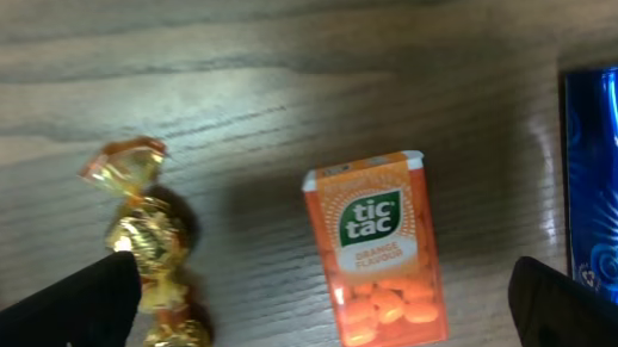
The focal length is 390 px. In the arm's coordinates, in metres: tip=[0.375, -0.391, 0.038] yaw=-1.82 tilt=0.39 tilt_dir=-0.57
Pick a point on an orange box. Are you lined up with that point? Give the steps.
Orange box: pixel (365, 193)
Going straight down, the gripper lands at: (312, 242)
Offset right in the picture ≈ 0.017 m
Offset up in the picture ≈ 0.016 m
Picture right, in the arm's axes = (cos(yaw), sin(yaw)) = (cos(-1.82), sin(-1.82)) = (-0.247, -0.969)
Picture up, in the arm's axes = (-sin(yaw), cos(yaw)) = (0.969, -0.247)
Move = offset right * picture right + offset up * picture up = 0.017 * (-0.247, -0.969) + 0.016 * (0.969, -0.247) = (0.011, -0.020) m
Goal = tip + move = (0.375, -0.391) + (0.011, -0.020) = (0.386, -0.411) m
Distance to move = sqrt(0.011^2 + (-0.020)^2) = 0.023 m
Lined up (within 0.02 m)? 0.023 >= 0.02, so no
